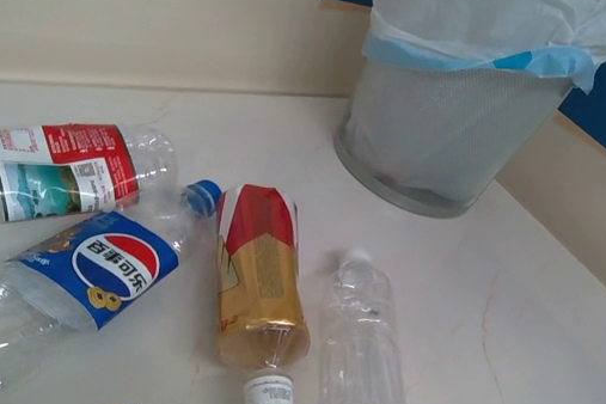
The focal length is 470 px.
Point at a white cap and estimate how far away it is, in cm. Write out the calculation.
Position in the image: (268, 391)
Edge pixels: (245, 398), (292, 398)
Size in pixels = 292 - 245 = 47 px
Actual size: about 2.9 cm
Distance = focal length * actual size / size in pixels = 470 * 2.9 / 47 = 29.0 cm
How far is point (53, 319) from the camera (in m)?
0.276
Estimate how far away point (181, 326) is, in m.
0.344
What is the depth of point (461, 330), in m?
0.466
